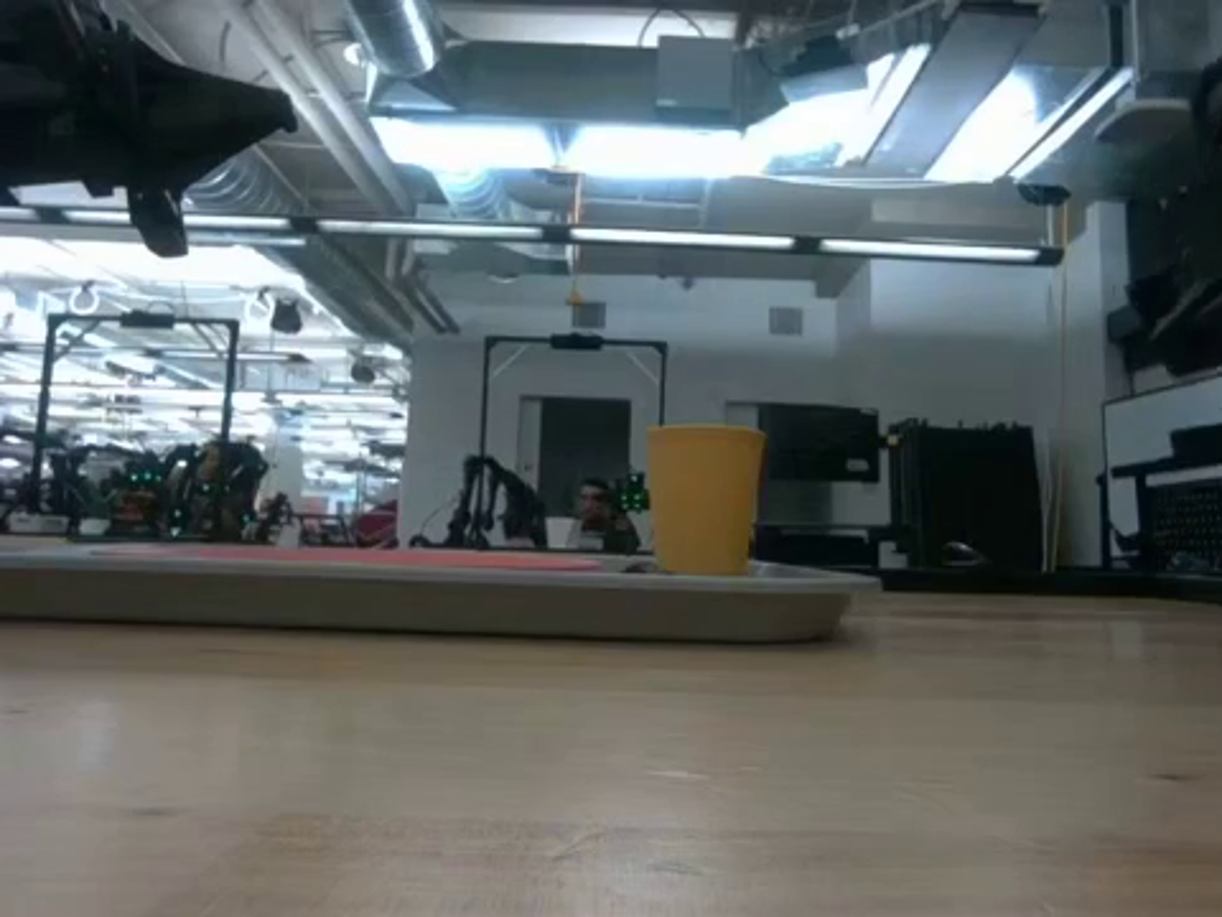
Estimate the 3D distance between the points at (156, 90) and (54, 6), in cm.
8.5
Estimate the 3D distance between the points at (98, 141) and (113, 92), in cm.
6.2
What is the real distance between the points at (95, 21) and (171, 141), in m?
0.103
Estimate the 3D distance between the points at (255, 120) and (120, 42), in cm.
6.3
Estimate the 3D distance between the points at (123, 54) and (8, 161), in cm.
7.3
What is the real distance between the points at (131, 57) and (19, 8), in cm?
6.8
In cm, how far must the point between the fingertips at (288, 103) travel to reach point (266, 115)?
1.6
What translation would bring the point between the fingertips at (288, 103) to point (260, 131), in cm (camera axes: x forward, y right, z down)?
-0.2, -1.4, 1.6
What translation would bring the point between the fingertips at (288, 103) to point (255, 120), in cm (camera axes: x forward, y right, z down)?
-1.1, -1.2, 1.4
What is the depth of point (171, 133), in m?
0.403
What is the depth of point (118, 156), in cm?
41.8
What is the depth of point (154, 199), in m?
0.475
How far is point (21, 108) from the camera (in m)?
0.379
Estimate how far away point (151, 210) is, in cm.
48.2
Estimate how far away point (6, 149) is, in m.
0.384
